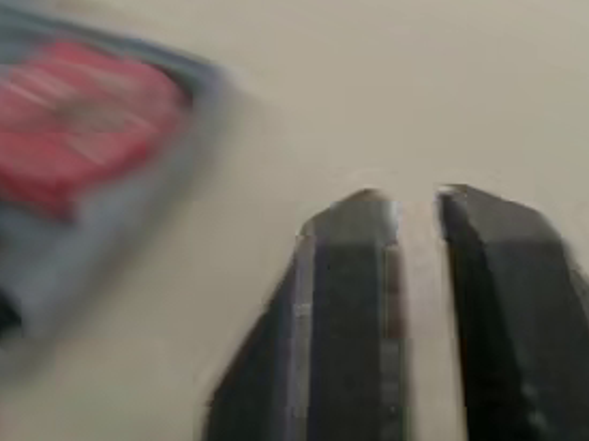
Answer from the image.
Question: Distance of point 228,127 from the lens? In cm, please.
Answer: Maybe 24.5 cm.

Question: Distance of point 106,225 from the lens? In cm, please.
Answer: Maybe 20.4 cm.

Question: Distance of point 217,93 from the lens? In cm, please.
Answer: Maybe 24.7 cm.

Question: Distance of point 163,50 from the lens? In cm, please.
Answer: Maybe 25.4 cm.

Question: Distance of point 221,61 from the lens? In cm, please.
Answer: Maybe 26.8 cm.

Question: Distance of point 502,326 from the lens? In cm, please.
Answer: Maybe 6.9 cm.

